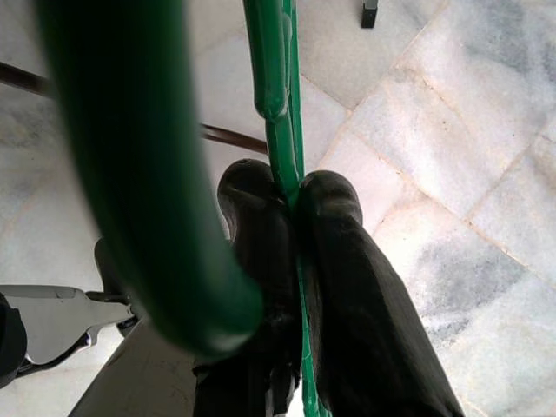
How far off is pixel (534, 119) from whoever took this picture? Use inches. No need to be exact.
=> 24 inches from the camera.
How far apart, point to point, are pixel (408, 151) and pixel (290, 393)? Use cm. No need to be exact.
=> Approximately 61 centimetres.
